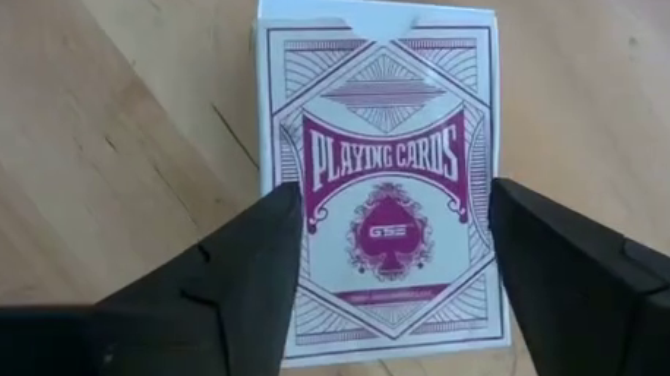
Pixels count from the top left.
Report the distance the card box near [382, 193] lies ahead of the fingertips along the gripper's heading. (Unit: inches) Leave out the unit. 0.6
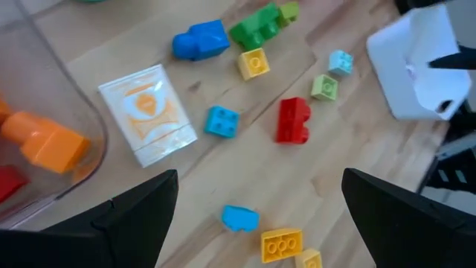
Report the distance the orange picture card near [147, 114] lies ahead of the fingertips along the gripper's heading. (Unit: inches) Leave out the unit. 5.7
